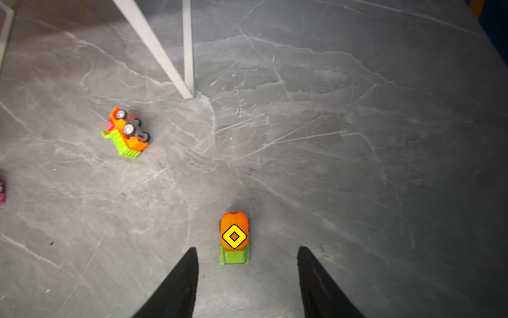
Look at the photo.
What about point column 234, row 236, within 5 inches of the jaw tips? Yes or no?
Yes

